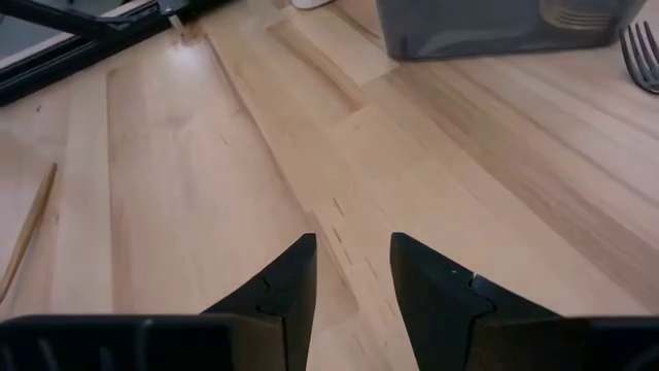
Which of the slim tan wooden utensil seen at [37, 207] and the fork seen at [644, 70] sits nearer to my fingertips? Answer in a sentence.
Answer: Between the fork seen at [644, 70] and the slim tan wooden utensil seen at [37, 207], the end-of-arm tool is nearest to the fork.
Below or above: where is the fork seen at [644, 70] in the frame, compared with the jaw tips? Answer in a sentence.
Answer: In the frame, the fork seen at [644, 70] is above the jaw tips.
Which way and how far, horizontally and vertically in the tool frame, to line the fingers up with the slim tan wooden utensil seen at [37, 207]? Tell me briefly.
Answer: It's 10.5 inches to the left and 2.5 inches down.
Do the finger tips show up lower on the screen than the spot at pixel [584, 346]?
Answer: No.
